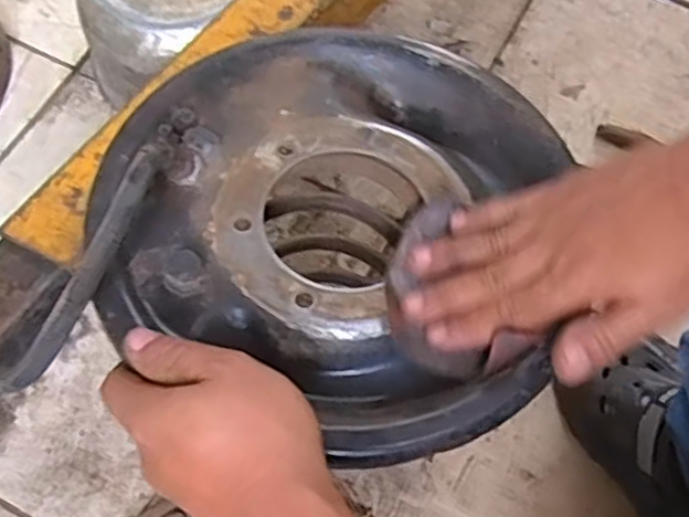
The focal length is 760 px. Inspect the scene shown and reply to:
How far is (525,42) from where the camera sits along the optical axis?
0.857m

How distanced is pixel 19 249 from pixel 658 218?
17.59 inches

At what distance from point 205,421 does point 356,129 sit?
20.8 centimetres

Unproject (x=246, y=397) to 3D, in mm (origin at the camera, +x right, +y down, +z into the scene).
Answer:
(-41, 58, 321)

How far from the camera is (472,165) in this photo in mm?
461

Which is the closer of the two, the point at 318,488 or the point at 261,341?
the point at 318,488

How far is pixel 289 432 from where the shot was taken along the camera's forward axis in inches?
12.42

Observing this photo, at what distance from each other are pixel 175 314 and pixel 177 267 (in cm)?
2.3

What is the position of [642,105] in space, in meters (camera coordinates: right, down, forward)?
(0.316, -0.162, 0.810)

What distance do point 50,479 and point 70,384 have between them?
8.4cm

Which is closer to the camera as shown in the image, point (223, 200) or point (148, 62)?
point (223, 200)

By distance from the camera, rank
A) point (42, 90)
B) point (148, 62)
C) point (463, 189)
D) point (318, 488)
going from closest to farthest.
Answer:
point (318, 488), point (463, 189), point (148, 62), point (42, 90)

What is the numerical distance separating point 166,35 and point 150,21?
0.068 ft

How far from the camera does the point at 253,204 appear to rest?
0.423 m

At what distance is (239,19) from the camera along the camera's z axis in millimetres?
658

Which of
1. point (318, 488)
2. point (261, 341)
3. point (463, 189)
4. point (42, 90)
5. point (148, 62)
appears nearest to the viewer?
point (318, 488)

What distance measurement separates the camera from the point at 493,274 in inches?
15.11

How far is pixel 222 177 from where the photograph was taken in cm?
43.4

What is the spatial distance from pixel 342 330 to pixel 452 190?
107 mm

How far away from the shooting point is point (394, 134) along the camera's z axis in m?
0.455

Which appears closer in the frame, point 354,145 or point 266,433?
point 266,433

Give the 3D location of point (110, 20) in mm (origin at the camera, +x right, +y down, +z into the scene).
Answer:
(-215, -219, 715)

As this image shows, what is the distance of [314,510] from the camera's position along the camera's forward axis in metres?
0.287
